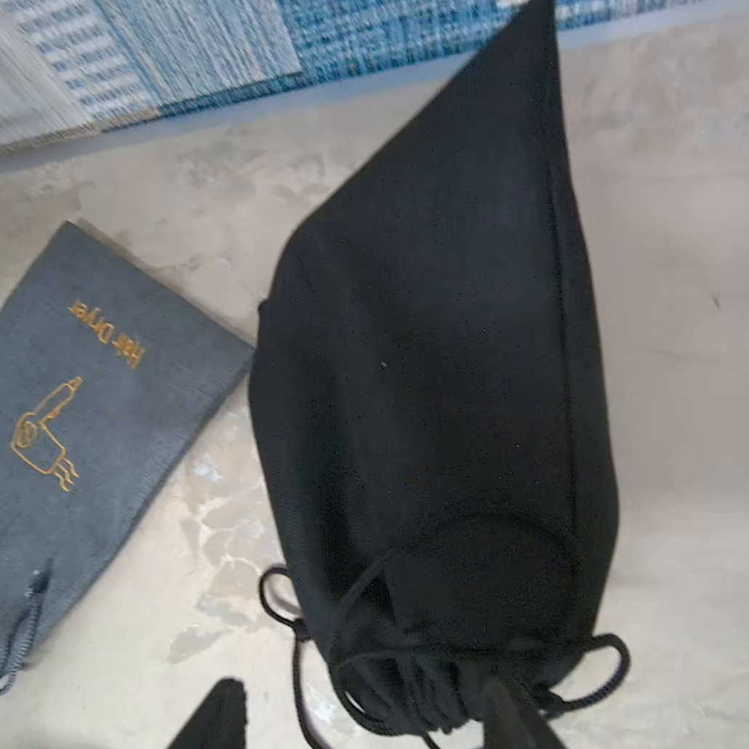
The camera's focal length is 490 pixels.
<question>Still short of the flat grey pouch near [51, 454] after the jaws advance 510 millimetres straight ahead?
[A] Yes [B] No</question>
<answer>B</answer>
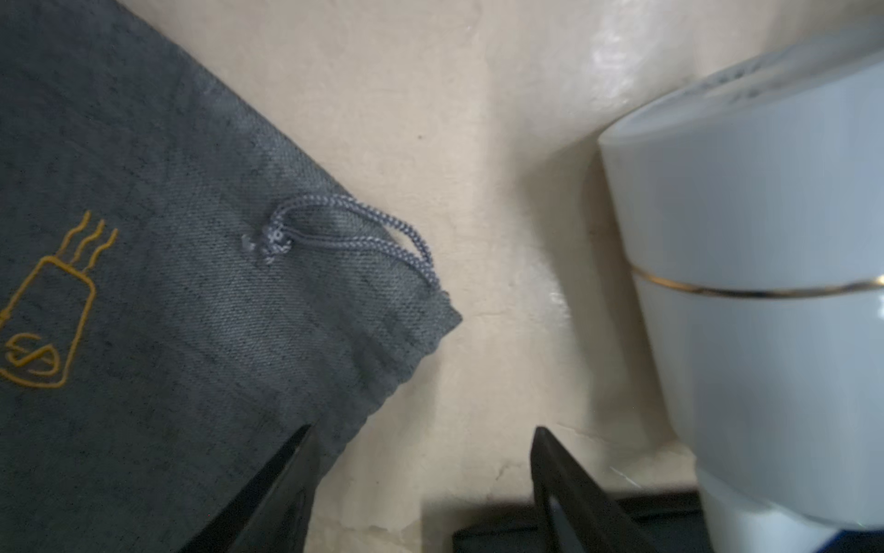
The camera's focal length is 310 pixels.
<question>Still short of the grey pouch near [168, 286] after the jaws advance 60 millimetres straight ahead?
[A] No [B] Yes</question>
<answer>A</answer>
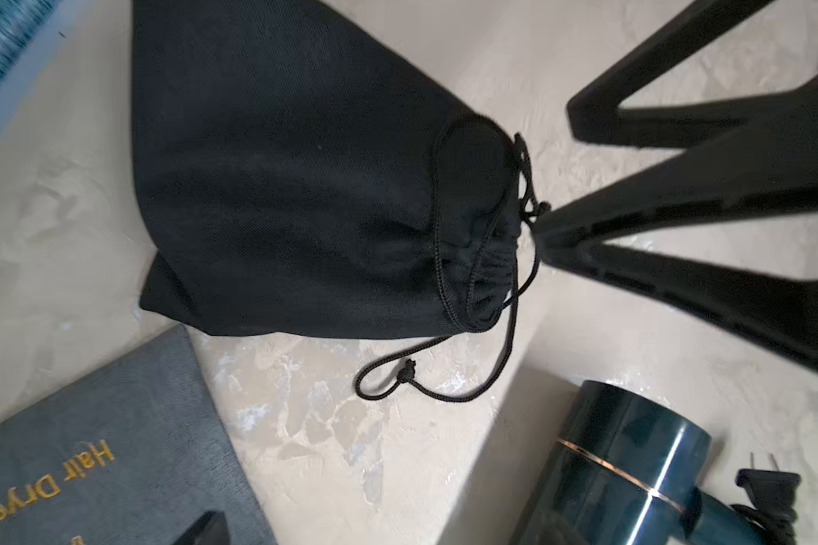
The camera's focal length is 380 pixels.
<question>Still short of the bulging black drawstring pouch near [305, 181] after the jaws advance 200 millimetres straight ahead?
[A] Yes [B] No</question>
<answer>B</answer>
